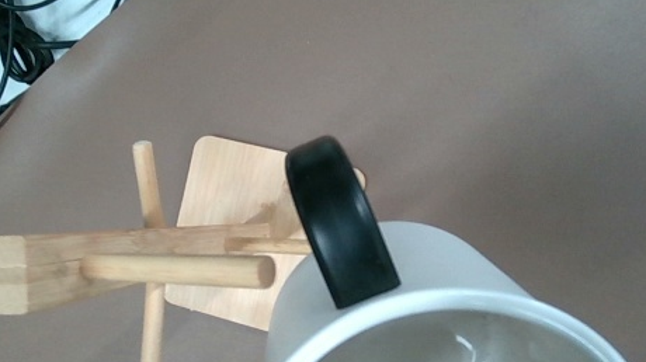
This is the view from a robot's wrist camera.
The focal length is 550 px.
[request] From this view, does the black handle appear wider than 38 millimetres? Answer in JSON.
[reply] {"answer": false}
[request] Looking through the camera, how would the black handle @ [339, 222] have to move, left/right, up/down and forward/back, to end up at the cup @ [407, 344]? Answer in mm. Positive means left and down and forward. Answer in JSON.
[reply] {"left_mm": -32, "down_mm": 46, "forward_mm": 80}
